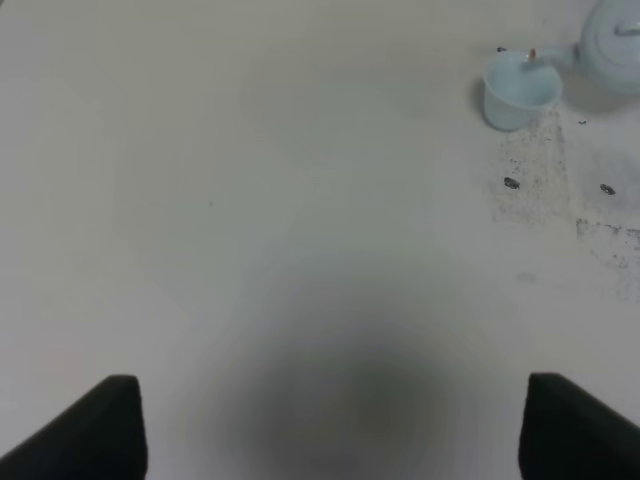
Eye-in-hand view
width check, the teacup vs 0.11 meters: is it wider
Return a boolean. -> false
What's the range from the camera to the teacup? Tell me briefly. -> Roughly 0.478 meters.
